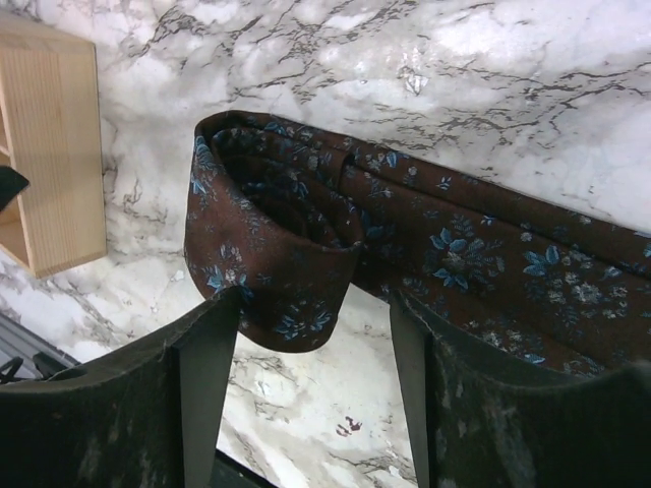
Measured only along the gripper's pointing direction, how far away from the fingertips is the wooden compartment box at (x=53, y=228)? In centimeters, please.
10.7
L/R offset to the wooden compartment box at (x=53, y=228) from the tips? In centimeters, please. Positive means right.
-18.6
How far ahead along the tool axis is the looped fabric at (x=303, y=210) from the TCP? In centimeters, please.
4.4
